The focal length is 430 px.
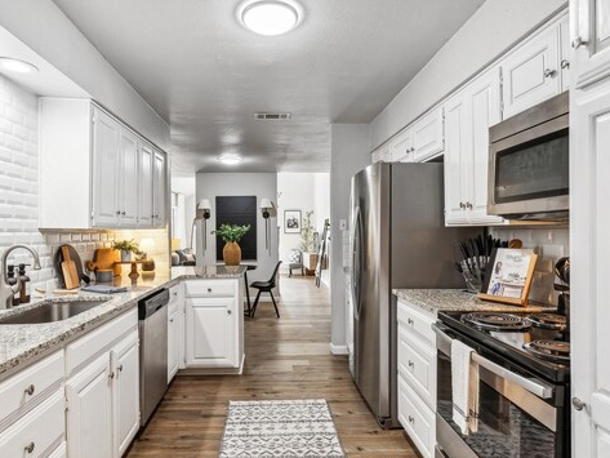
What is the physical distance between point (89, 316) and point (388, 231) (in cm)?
182

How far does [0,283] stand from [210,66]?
1837 mm

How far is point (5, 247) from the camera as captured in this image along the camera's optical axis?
7.23 ft

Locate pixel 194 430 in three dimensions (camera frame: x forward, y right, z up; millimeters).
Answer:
(2732, -723, -1306)

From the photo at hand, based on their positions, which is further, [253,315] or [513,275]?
[253,315]

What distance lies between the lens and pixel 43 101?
256cm

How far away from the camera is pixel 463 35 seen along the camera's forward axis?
247cm

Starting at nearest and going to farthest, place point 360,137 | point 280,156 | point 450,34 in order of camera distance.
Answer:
point 450,34 → point 360,137 → point 280,156

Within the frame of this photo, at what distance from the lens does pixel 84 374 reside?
69.4 inches

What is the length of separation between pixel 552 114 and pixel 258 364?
131 inches

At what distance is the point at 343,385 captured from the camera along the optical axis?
357 cm

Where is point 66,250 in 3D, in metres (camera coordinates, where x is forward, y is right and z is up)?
(2.80, -1.61, -0.15)

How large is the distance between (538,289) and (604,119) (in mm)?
1459

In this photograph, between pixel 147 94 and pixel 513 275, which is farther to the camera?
pixel 147 94

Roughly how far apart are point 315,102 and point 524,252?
7.29 ft

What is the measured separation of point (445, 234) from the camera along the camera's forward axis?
286cm

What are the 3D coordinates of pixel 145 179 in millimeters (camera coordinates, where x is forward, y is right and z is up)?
(3688, -1403, 428)

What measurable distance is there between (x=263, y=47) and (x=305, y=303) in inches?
215

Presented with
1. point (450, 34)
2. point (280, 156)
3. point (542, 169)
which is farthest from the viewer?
point (280, 156)

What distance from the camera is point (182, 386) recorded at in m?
3.51

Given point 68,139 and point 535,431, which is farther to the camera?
point 68,139

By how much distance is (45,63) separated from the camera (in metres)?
2.04

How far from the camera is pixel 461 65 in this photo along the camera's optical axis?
98.7 inches
